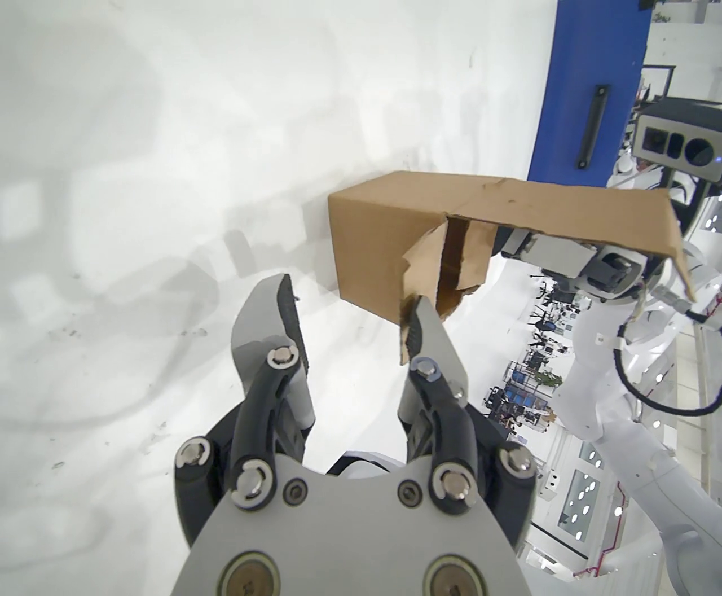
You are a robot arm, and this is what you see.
Tell me the distance from the viewpoint to the carton seen at (x=372, y=248).
1. 0.165 metres
2. 0.046 metres
3. 0.087 metres
4. 0.024 metres
Answer: 1
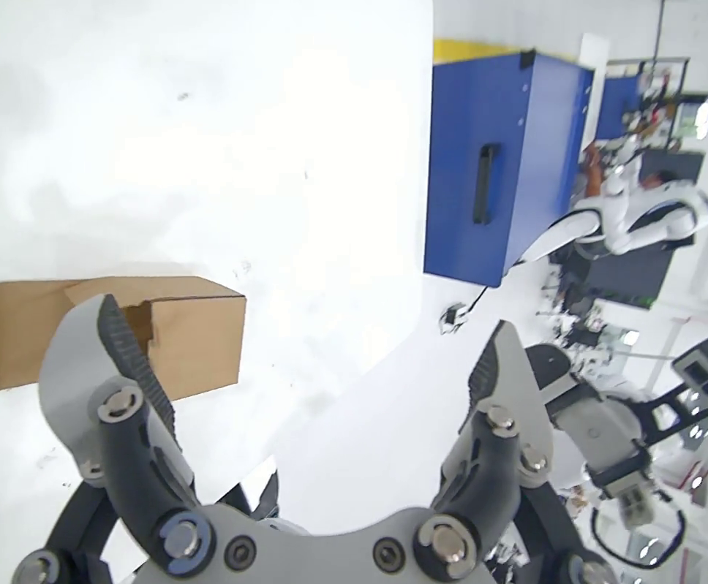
Tell me the distance from the viewpoint to the carton seen at (x=200, y=346).
1. 0.259 metres
2. 0.068 metres
3. 0.106 metres
4. 0.166 metres
Answer: 1
